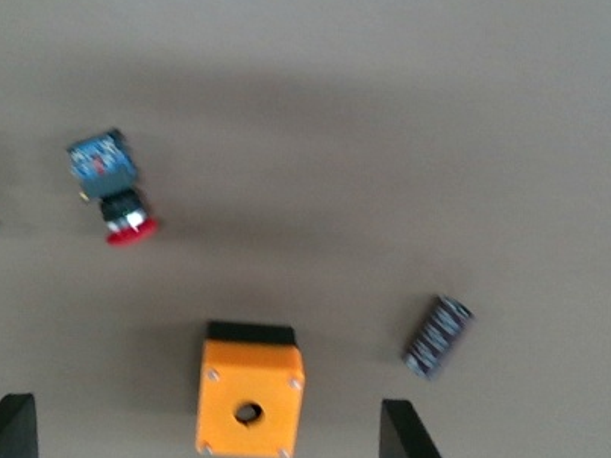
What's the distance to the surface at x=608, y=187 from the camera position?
46.4 centimetres.

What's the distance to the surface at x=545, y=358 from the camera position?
52.0 centimetres.

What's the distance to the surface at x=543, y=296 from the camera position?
49.5 centimetres.

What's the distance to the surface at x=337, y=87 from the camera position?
41.1 centimetres.

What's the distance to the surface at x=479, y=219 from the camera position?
46.2 centimetres.

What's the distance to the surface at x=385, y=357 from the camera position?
50.2 centimetres.

